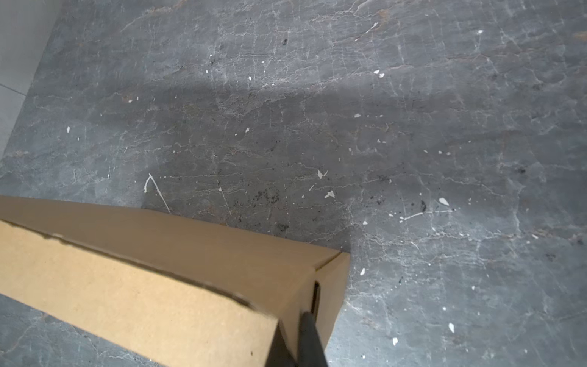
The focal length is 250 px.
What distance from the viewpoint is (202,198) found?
1.074 ft

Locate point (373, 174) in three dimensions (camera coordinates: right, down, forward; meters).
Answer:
(0.086, -0.009, 0.273)

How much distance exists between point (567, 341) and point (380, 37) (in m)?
0.322

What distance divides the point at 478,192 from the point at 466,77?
0.380 ft

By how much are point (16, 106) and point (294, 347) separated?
0.727m

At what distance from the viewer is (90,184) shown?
388 mm

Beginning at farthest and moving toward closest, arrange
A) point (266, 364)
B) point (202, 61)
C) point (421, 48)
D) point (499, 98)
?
point (202, 61) > point (421, 48) > point (499, 98) > point (266, 364)

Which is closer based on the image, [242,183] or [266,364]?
[266,364]

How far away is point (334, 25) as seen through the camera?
31.9 centimetres

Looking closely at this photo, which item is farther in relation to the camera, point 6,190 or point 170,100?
point 6,190

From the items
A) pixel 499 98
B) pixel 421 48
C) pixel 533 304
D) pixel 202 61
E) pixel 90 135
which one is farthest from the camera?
pixel 90 135

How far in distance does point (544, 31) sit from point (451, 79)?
9.6 cm

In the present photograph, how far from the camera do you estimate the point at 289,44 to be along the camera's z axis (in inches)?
13.11

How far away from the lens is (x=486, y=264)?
0.753 feet

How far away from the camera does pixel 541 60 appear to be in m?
0.246

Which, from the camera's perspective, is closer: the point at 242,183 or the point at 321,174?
the point at 321,174

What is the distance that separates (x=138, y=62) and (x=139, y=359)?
0.391 meters

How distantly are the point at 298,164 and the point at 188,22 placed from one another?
11.14 inches

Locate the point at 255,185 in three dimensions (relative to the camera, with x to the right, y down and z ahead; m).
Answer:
(-0.046, 0.001, 0.310)

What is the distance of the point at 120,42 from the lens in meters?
0.430

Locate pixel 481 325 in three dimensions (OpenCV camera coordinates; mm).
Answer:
(167, 117, 223)

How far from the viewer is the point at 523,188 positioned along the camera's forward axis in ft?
0.760

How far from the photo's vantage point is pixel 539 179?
0.229 metres
